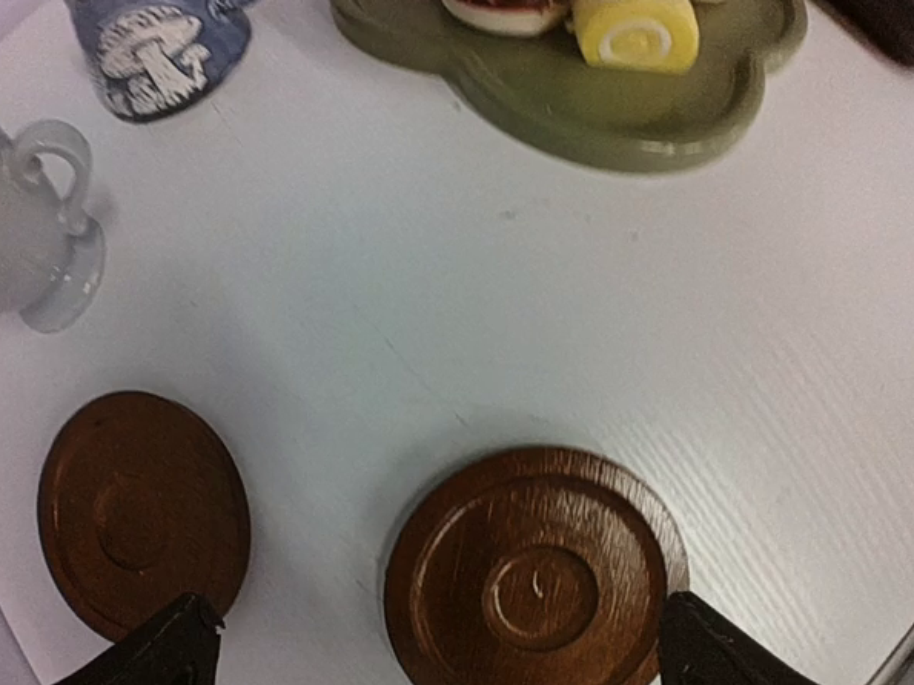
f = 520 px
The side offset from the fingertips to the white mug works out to 17 cm left.
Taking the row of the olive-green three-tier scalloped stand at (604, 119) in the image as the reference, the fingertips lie below it.
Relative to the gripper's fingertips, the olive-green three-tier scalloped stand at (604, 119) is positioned 7 cm right, 10 cm up and 17 cm forward.
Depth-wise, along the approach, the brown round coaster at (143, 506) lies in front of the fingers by 8 cm.
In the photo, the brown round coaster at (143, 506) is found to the left of the gripper.
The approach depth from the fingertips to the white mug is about 11 cm.
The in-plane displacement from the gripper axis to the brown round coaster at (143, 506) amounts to 12 cm left and 5 cm down.
